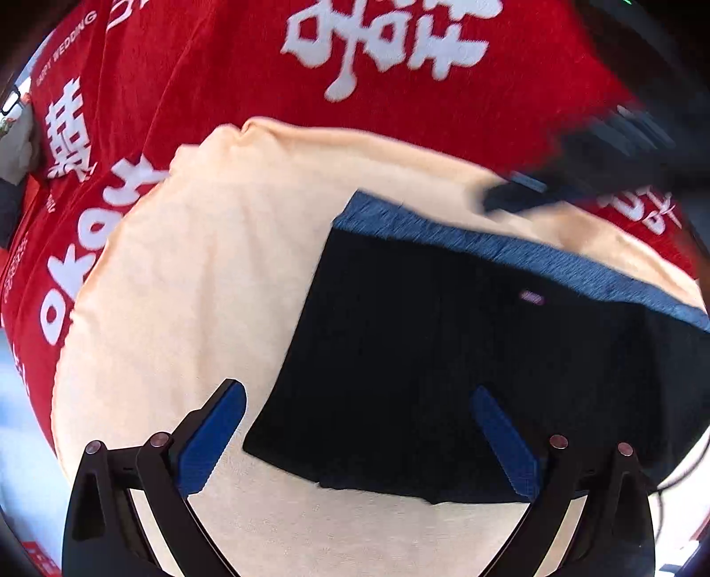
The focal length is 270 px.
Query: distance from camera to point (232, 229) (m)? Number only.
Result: 0.213
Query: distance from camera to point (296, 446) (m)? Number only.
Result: 0.138
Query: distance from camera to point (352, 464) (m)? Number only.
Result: 0.133
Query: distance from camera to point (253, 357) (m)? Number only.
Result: 0.167
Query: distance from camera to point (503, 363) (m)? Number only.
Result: 0.153
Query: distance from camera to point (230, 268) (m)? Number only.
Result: 0.198
